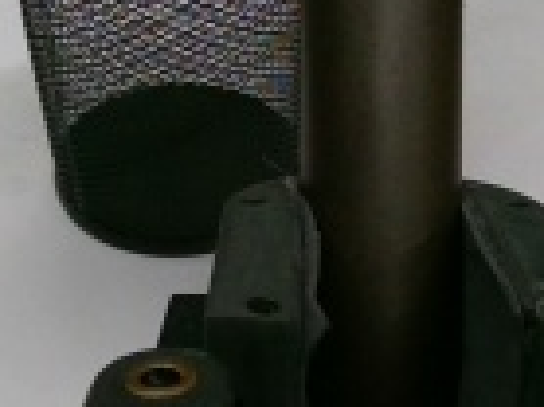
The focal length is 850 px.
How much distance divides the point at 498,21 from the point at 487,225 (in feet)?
0.994

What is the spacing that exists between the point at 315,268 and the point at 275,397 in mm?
17

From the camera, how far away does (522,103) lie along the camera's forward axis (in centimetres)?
32.6

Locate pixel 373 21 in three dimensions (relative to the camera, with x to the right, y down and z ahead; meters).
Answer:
(0.010, -0.018, 0.085)

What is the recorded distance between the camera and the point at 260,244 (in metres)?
0.084

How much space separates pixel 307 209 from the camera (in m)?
0.091

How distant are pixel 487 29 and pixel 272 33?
0.171 metres

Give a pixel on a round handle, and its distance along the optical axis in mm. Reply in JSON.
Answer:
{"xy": [381, 80], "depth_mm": 84}

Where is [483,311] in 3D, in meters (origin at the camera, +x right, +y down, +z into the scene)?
(0.020, 0.010, 0.080)

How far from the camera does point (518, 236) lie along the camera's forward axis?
8.3 centimetres

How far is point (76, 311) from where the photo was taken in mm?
251

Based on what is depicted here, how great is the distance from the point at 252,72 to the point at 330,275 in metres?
0.147

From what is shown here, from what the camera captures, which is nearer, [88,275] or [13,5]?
[88,275]

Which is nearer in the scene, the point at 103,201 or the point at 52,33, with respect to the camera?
the point at 52,33

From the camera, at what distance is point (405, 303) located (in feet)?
0.277

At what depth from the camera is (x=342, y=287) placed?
0.086 metres

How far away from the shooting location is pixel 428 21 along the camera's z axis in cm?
8.5

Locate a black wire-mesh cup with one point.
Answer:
(146, 60)

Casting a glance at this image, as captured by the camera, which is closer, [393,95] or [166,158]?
[393,95]
